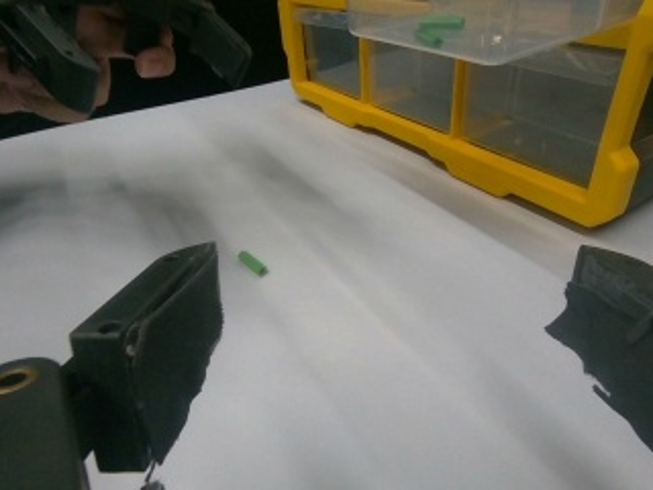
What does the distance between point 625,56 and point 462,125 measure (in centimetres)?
13.4

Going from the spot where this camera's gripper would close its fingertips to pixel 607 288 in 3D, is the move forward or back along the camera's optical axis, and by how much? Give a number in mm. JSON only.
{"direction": "back", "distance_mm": 37}

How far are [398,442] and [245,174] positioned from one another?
272 millimetres

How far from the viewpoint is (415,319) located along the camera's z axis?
22.6cm

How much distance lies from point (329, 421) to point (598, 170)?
0.656 feet

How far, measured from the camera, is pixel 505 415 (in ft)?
0.581

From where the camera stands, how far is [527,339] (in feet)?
0.680

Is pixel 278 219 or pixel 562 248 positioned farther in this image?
pixel 278 219

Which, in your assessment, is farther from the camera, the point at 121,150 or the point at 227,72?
the point at 121,150

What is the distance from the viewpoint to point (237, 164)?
406 millimetres

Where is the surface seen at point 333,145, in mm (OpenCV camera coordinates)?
(7, -94, 422)

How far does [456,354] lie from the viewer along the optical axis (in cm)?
20.6

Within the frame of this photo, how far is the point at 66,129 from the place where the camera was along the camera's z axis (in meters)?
0.534

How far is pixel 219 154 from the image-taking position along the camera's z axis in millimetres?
428

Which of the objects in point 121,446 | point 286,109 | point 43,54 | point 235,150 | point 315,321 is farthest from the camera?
point 286,109

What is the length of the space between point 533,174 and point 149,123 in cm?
42.3

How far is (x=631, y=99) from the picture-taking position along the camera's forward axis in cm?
21.7

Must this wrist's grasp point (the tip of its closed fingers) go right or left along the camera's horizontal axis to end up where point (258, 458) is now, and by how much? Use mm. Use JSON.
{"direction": "left", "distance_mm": 41}

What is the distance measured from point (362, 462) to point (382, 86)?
332mm

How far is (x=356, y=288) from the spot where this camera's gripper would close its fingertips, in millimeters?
140

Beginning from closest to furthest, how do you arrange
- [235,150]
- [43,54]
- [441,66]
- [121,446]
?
[121,446] → [43,54] → [441,66] → [235,150]

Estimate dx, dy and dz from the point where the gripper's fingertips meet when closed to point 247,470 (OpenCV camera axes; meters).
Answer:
(-0.044, 0.080, 0.059)

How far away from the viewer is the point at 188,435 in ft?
0.610

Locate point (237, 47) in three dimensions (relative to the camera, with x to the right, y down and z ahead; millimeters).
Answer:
(-51, -114, 258)

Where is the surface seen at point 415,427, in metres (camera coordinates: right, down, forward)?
(0.036, 0.074, 0.177)

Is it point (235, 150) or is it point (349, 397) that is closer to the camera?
point (349, 397)

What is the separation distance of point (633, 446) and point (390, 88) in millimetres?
326
